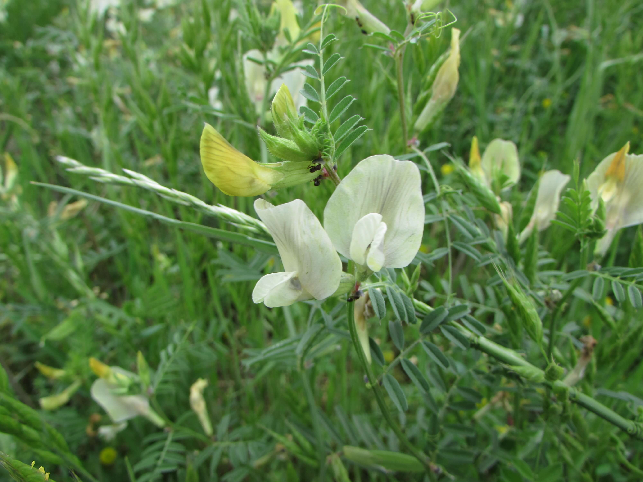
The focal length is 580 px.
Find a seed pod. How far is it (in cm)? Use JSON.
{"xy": [382, 459], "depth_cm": 17.1}
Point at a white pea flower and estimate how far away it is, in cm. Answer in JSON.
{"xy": [377, 213], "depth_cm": 12.1}
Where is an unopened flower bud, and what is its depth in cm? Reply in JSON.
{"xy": [246, 169], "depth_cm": 12.1}
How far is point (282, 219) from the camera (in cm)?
11.7
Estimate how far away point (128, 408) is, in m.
0.231
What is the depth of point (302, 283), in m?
0.123
